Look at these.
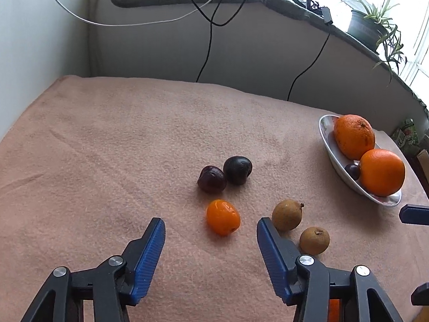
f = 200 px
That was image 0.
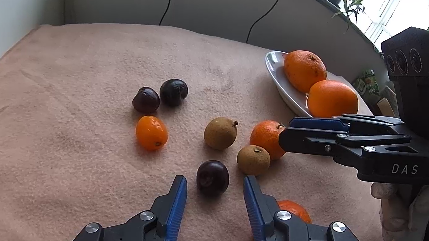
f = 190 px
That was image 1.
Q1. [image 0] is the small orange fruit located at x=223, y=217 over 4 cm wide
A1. No.

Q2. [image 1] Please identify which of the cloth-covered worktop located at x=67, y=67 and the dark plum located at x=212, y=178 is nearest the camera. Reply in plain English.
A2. I'd say the dark plum.

